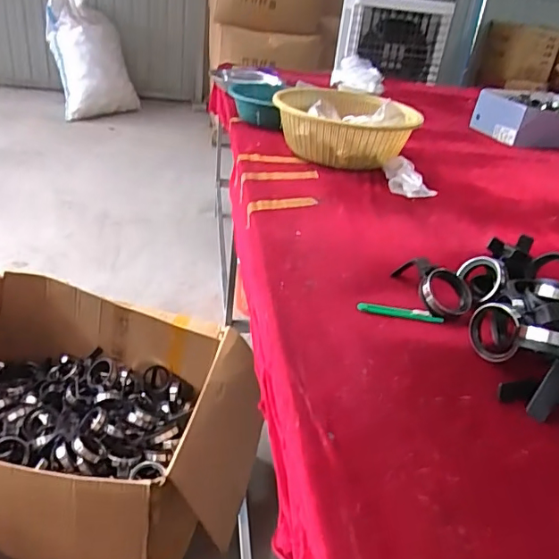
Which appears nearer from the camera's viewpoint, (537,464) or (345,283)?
(537,464)

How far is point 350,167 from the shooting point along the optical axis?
46.75 inches

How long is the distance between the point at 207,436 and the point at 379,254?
468 mm

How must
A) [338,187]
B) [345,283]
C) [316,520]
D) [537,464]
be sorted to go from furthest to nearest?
[338,187] → [345,283] → [537,464] → [316,520]

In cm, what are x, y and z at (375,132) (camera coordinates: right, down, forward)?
(20.7, -31.6, 111.3)

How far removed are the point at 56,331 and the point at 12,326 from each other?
0.348 feet

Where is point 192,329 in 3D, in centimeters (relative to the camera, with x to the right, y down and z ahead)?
(-21.2, 12.0, 125.7)

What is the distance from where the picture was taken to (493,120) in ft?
5.28

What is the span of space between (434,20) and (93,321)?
6.959ft

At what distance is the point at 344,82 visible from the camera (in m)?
1.89

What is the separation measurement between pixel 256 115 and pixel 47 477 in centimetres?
100.3

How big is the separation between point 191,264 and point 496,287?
5.018 feet

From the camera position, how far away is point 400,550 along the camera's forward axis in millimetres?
430

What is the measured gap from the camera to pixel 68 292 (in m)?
1.26

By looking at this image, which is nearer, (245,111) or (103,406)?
(103,406)

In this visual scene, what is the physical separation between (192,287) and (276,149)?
2.942 ft

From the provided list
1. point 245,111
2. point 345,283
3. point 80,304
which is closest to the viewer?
point 345,283

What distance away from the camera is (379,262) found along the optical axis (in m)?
0.83

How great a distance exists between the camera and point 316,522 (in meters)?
0.45

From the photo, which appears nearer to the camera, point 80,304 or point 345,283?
point 345,283

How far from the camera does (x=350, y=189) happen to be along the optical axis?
42.95 inches

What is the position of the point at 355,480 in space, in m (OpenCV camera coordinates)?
(0.070, 0.186, 0.477)

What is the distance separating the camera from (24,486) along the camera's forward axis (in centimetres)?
82.4
